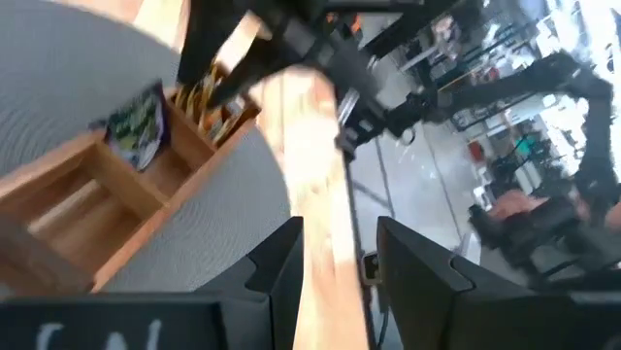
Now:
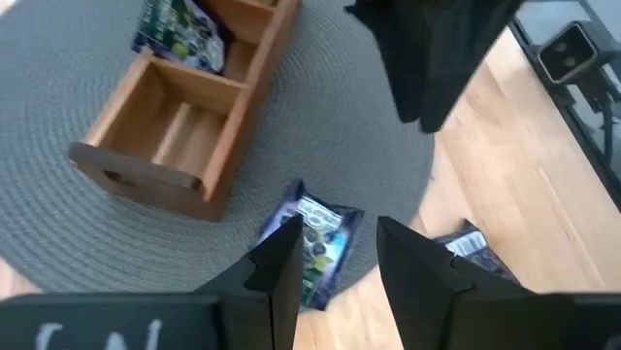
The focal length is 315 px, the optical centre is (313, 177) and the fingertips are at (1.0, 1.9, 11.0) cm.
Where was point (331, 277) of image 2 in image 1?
out of view
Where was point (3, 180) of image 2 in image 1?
out of view
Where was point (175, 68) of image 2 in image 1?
[110, 156]
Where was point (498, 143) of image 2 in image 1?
[323, 316]
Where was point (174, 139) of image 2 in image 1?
[64, 213]
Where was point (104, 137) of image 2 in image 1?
[6, 196]
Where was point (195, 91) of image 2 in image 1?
[111, 177]
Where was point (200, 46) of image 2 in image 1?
[142, 146]
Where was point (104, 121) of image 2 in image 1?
[18, 180]
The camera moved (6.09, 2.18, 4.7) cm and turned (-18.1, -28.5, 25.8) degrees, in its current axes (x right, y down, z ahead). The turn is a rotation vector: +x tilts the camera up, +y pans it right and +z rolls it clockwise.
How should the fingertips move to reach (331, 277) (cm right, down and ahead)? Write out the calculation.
In image 1: out of view, so can't triangulate
Depth ≈ 21.3 cm
Right of the camera = (x − centre x) × depth ÷ focal length = (331 − 313) × 21.3 ÷ 315 = 1.2 cm
Down from the camera = (y − centre y) × depth ÷ focal length = (277 − 177) × 21.3 ÷ 315 = 6.8 cm
Offset = (right, down, depth) − fingertips = (1.2, 6.8, 21.3) − (1.0, 1.9, 11.0) = (0.2, 4.9, 10.3) cm
Is that point where the fingertips would close? no
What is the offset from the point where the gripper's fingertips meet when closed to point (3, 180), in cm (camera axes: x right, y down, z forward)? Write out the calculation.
In image 1: out of view, so can't triangulate
Depth ≈ 20.7 cm
Right of the camera ≈ -20.6 cm
Down from the camera ≈ 0.2 cm
Offset = (right, down, depth) − fingertips = (-20.6, 0.2, 20.7) − (1.0, 1.9, 11.0) = (-21.6, -1.7, 9.7) cm
Is that point where the fingertips would close? no
